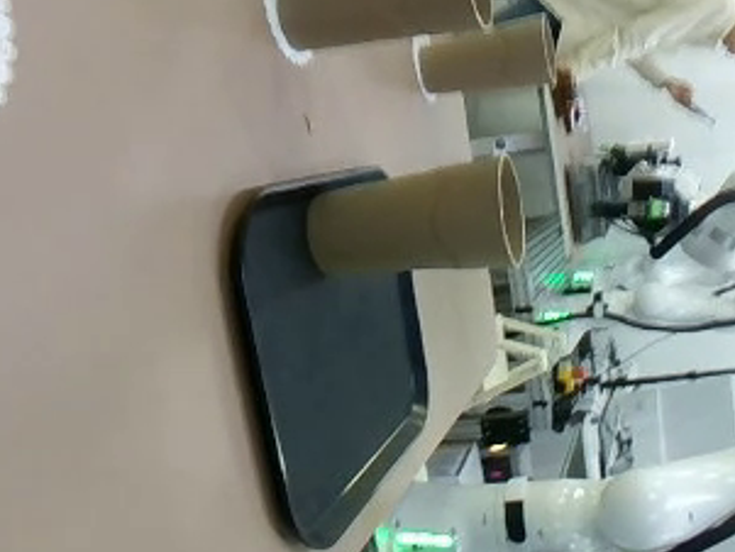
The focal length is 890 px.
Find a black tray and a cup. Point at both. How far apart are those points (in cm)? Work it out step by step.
Black tray: at (330, 345), depth ≈ 70.2 cm
Cup: at (445, 218), depth ≈ 63.8 cm
Difference in the image plane ≈ 13.4 cm
Depth difference = 70.2 − 63.8 = 6.4 cm
Distance = √(difference in the image plane² + depth difference²) = √(13.4² + 6.4²) = 14.8 cm
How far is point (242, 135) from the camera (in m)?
0.60
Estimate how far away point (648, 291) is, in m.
2.62
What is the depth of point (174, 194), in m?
0.51
